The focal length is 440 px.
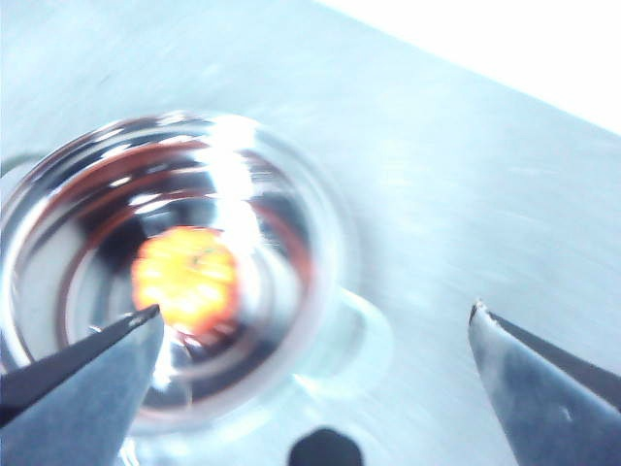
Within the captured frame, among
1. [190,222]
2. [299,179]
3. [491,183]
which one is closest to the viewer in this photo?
[299,179]

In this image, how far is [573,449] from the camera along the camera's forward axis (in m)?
0.086

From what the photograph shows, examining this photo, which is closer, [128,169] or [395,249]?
[128,169]

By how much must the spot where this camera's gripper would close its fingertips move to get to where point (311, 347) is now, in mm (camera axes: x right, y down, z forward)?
(-4, 46, 138)

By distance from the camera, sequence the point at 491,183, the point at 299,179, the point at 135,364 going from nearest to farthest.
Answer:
the point at 135,364 < the point at 299,179 < the point at 491,183

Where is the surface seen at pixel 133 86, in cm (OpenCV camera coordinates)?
(-21.2, -16.6, 50.4)

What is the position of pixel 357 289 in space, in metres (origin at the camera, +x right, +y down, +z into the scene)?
(0.039, 0.058, 0.433)

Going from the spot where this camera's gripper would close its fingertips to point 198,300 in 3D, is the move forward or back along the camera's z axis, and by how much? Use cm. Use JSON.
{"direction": "forward", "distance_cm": 17.3}

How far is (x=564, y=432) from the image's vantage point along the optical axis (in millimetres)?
88

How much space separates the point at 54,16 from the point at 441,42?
48.9 centimetres

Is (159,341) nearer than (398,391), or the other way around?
(159,341)

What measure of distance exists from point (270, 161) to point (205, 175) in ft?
0.213

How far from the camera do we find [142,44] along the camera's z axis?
53.2 centimetres

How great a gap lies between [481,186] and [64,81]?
488 mm

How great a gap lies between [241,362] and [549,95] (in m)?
0.513

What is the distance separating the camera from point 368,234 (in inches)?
18.13

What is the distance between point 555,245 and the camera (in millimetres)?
478

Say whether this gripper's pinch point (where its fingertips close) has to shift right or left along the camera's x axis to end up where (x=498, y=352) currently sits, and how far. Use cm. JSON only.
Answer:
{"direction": "right", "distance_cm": 4.5}

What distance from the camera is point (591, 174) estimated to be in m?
0.524

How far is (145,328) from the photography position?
0.111 metres

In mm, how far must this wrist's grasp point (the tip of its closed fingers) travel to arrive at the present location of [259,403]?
142

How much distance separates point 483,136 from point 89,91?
1.509 ft

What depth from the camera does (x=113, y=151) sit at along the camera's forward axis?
0.320 m

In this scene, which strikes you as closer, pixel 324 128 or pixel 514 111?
pixel 324 128

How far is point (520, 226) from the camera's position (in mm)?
483

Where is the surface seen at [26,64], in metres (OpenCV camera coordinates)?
(-0.333, -0.191, 0.499)

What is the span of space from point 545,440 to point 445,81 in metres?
0.538
